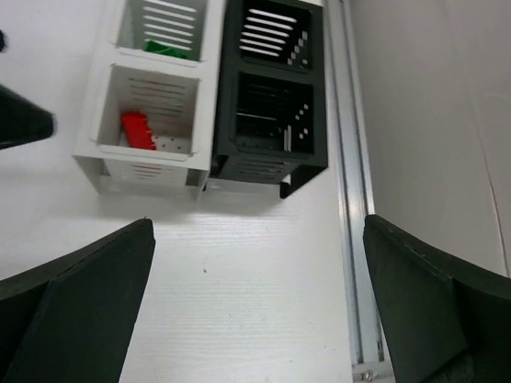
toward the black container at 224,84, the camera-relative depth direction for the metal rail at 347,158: closer
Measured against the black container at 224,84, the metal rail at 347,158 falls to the right in the image.
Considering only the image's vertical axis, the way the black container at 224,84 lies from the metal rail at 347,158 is up.
